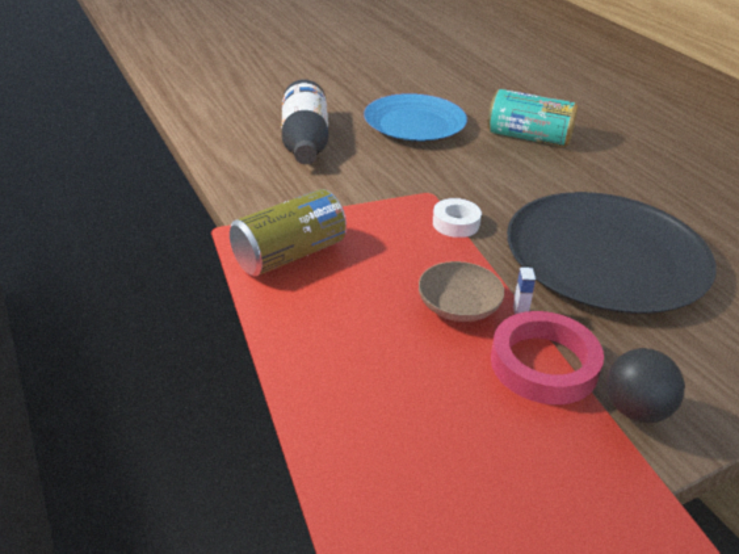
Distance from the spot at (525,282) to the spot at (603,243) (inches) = 7.7 in
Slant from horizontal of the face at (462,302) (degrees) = 0°
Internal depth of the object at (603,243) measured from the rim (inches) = 0.6 in
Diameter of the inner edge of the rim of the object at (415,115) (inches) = 6.1 in
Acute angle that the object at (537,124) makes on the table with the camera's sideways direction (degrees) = 21°
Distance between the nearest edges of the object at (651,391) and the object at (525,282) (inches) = 4.6 in
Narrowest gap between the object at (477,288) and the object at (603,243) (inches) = 1.7 in
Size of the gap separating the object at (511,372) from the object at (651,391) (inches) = 0.4 in
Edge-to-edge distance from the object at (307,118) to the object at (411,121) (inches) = 2.3 in
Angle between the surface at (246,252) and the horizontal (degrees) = 90°
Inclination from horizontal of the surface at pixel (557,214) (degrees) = 15°
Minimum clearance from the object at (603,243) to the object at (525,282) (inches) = 1.2 in
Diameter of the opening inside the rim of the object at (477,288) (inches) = 3.5 in
